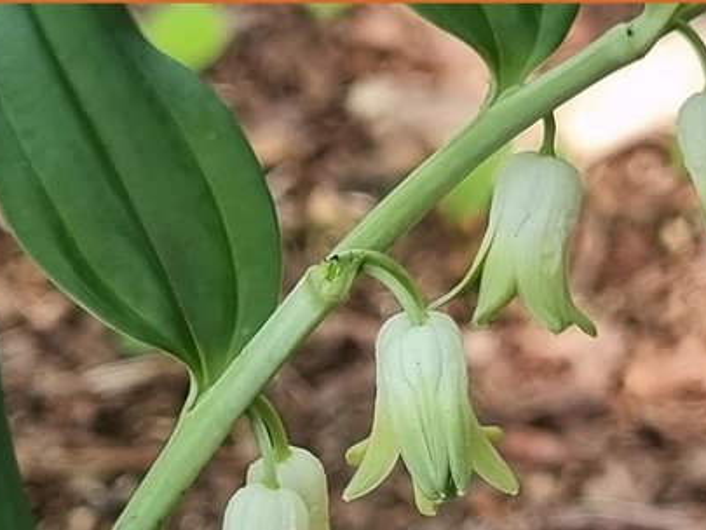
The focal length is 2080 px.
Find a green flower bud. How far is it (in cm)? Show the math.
Position in the image: (426, 417)
Opposite edges: (408, 316), (434, 513)
Apparent size = √((434 − 408)² + (513 − 316)²) = 199 px
Actual size ≈ 1.8 cm
Depth = focal length × actual size ÷ apparent size = 2080 × 1.8 ÷ 199 = 18.8 cm
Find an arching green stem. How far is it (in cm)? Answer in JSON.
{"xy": [701, 54], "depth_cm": 19.6}
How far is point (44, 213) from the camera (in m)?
0.20
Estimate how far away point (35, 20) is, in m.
0.20
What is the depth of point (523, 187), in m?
0.20
